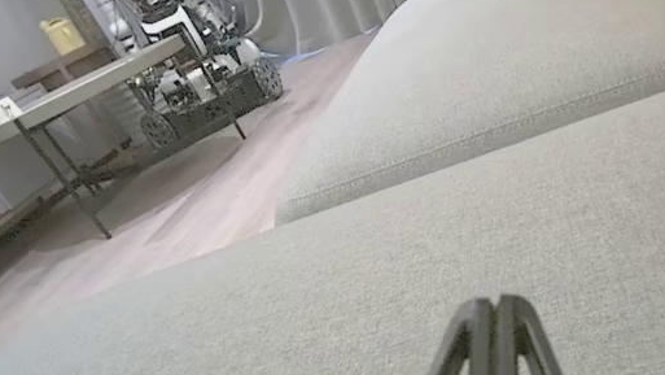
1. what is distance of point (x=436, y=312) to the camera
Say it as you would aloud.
Thirteen inches.
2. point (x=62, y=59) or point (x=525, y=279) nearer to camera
Point (x=525, y=279).
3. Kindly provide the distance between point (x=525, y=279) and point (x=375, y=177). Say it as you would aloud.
Seventeen inches.
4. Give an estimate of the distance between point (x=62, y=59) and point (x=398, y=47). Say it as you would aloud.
One hundred inches.
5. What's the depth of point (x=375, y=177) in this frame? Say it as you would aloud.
Twenty-nine inches.
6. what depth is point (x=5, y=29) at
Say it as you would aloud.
One hundred forty inches.
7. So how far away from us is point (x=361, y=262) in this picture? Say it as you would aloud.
Seventeen inches.
